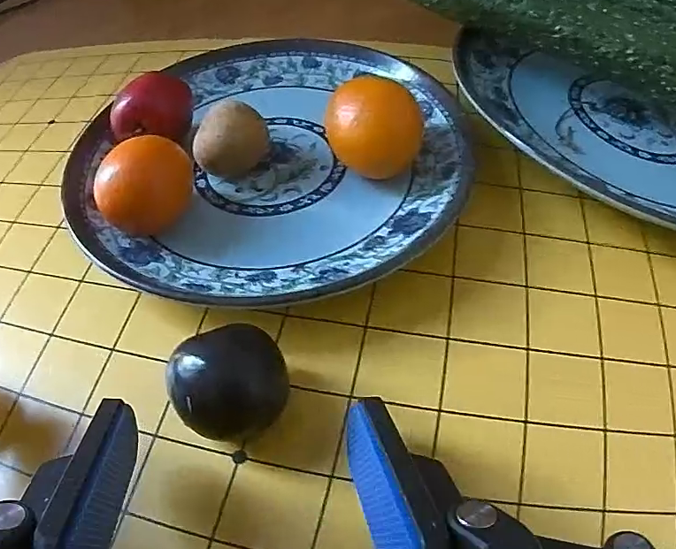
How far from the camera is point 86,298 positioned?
0.533 feet

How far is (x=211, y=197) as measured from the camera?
18.4cm

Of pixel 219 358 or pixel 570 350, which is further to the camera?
pixel 570 350

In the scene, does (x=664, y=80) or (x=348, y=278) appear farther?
(x=664, y=80)

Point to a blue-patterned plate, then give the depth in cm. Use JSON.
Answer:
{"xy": [421, 227], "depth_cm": 16.3}

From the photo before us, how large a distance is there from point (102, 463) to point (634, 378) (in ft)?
0.46

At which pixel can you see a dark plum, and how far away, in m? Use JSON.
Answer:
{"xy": [226, 381], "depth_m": 0.119}

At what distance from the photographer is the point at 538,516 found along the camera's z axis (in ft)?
0.39

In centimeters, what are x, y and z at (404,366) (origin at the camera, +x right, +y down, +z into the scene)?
(1.8, 2.5, 14.6)

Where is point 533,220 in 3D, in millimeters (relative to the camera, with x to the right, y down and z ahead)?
(68, -18, 179)

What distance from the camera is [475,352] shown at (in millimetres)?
148

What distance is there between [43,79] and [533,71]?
10.30 inches

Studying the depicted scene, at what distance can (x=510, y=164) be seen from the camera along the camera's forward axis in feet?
0.65

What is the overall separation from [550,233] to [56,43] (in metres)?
0.32

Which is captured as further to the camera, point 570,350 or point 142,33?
point 142,33

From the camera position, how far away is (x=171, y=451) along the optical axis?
13.0cm

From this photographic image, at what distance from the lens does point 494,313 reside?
15.6cm

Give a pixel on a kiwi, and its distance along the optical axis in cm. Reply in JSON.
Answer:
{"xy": [229, 136], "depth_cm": 17.5}

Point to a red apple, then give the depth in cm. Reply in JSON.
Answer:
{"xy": [152, 106], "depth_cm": 18.3}

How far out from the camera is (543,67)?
0.771 feet

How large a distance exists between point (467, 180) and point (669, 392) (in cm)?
9.1
